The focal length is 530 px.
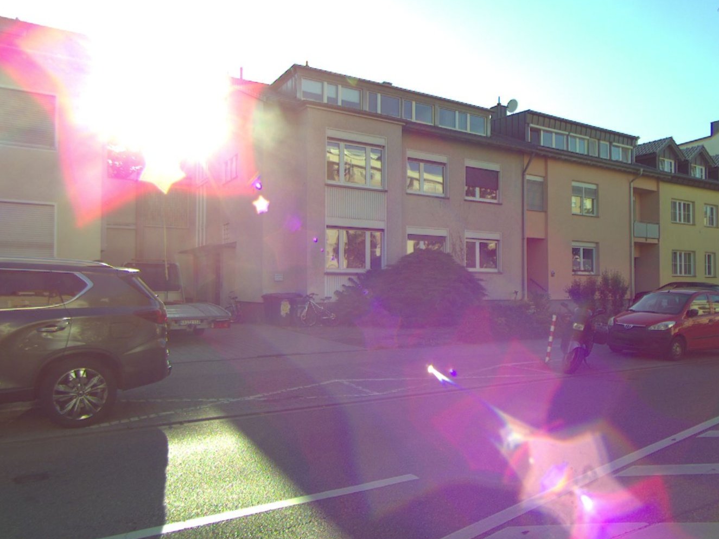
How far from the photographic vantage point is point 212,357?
10629mm

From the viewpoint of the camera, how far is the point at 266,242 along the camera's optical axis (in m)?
19.1

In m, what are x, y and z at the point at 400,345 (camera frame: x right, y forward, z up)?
(0.95, 12.65, -1.73)

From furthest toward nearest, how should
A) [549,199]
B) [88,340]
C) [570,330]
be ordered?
[549,199], [570,330], [88,340]

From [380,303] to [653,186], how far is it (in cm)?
2189

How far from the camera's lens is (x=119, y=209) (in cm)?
2709

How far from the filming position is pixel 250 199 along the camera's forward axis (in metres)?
19.9

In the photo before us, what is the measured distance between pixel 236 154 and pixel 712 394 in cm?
1805

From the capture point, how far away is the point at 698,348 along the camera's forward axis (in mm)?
13358

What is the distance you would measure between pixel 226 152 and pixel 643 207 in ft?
81.0

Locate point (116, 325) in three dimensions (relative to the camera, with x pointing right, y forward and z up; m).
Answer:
(-2.78, 6.07, -0.61)

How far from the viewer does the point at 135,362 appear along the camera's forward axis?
246 inches

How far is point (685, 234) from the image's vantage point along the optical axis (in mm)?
33410

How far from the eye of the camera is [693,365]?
34.7 feet

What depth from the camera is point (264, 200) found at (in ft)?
62.7

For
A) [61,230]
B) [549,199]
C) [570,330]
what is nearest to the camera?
[570,330]

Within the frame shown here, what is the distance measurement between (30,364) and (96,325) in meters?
0.74

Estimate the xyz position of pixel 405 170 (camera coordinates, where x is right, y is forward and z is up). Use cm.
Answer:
(224, 2613, 463)

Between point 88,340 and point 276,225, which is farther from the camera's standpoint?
point 276,225

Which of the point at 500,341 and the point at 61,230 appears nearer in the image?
the point at 500,341

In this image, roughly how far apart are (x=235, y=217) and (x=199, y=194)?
14.9ft

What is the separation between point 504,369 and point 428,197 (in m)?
13.9

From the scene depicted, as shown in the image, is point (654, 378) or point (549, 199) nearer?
point (654, 378)
